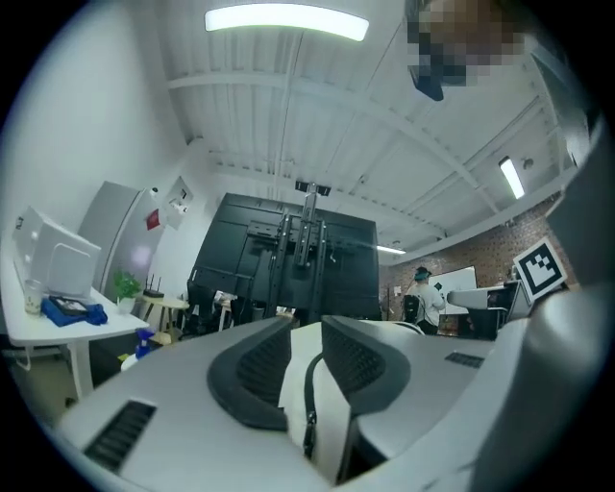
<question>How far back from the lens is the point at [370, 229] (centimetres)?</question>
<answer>109 cm.</answer>
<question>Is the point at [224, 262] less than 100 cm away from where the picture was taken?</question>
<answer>Yes.</answer>
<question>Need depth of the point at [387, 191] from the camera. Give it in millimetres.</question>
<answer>2403 mm.</answer>
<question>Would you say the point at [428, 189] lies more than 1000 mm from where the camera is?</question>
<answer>Yes.</answer>
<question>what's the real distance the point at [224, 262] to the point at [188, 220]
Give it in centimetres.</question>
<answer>174 cm.</answer>
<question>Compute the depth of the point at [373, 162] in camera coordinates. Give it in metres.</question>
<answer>1.90 m.</answer>
